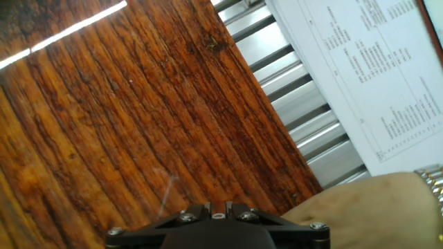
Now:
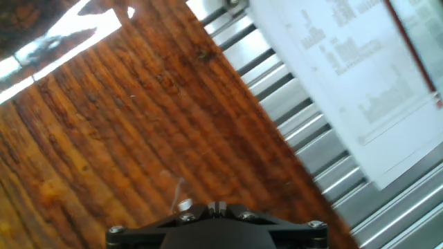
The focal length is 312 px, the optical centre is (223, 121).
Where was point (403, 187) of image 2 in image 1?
out of view
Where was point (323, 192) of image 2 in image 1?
hidden
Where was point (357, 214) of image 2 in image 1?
out of view
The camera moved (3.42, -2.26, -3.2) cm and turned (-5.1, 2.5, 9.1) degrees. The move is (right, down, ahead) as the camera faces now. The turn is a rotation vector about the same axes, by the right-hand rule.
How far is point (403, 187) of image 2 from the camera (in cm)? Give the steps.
In image 1: out of view, so can't triangulate
Estimated depth ≈ 40.1 cm
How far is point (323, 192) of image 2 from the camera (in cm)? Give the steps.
In image 1: hidden, so can't triangulate
Estimated depth ≈ 39.3 cm
